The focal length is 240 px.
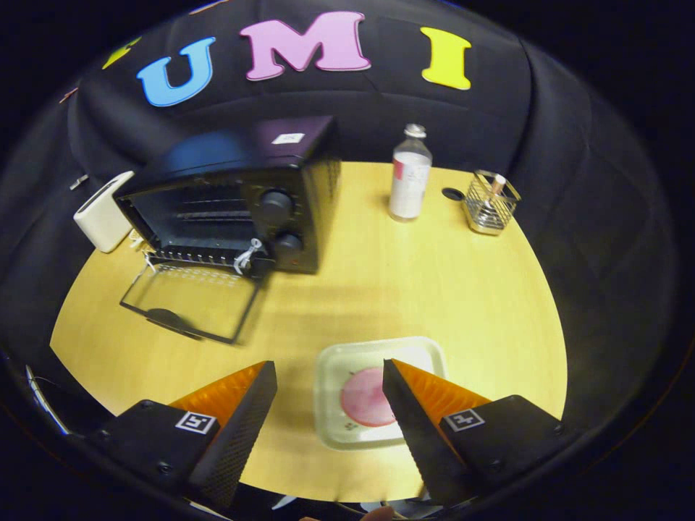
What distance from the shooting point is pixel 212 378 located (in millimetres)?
240

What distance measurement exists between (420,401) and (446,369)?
19.1 cm

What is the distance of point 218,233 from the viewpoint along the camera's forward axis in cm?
37.9

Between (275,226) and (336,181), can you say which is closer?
(275,226)

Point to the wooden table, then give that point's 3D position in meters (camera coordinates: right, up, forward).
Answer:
[409,282], at (0.090, -0.036, 0.335)

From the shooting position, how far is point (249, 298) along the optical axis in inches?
12.79

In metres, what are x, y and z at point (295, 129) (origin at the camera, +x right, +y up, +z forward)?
(-0.061, 0.191, 0.253)

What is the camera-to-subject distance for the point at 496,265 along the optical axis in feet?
1.11

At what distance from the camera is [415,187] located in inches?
13.89

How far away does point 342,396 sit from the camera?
0.726 feet

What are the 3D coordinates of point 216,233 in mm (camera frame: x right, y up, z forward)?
(-233, 59, 379)

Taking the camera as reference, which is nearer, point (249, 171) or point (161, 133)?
point (249, 171)

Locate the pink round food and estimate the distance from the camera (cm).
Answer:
(365, 396), 21.7 cm

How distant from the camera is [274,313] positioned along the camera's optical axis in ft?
1.01

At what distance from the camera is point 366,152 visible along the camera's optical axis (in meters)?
0.66

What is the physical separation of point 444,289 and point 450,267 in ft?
0.15

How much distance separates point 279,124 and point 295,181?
16.8cm

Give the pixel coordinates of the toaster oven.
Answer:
(234, 195)

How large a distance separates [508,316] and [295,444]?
1.125ft

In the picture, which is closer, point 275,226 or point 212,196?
point 275,226
